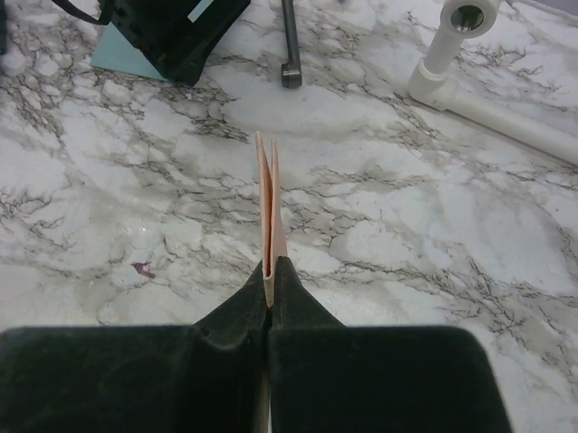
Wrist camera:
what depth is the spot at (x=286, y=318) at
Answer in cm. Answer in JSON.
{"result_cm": 8.2}
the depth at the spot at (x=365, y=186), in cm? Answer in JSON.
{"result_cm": 37.3}
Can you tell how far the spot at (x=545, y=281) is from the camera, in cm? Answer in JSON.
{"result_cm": 34.8}
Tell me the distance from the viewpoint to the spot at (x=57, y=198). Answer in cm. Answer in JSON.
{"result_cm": 36.7}
